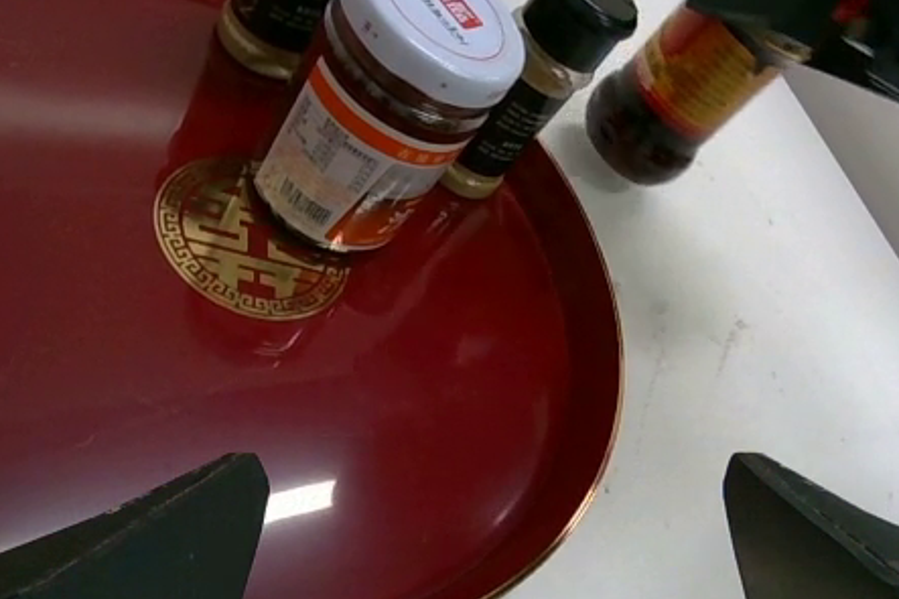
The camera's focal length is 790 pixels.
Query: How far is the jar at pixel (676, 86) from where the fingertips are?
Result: Approximately 285 mm
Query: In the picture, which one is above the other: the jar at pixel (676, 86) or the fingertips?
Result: The jar at pixel (676, 86)
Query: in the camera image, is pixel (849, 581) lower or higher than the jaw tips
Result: Lower
